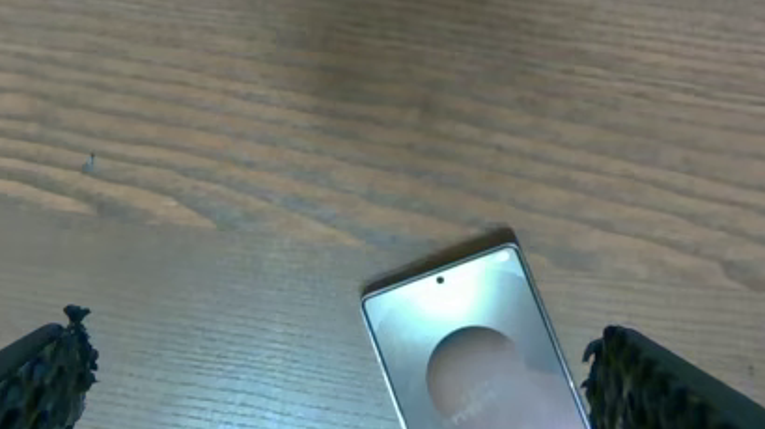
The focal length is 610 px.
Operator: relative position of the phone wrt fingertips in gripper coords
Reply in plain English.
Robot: The gripper-frame move from the fingertips to the phone is 6.3 cm to the right, 14.0 cm down and 12.7 cm forward.
